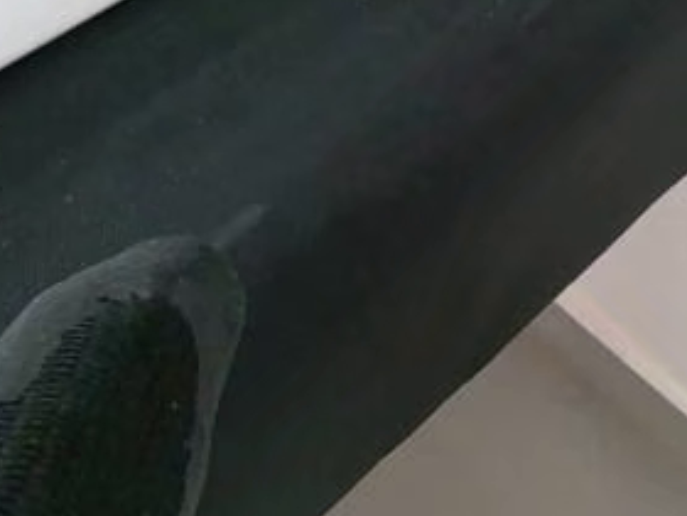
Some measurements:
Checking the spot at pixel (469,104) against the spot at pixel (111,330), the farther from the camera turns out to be the spot at pixel (469,104).
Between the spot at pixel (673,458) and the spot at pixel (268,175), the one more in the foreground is the spot at pixel (268,175).
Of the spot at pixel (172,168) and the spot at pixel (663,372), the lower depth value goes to the spot at pixel (172,168).
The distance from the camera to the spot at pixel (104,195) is 19 centimetres.
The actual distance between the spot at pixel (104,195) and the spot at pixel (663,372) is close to 82 centimetres.
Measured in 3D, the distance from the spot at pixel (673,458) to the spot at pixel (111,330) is 90 centimetres.
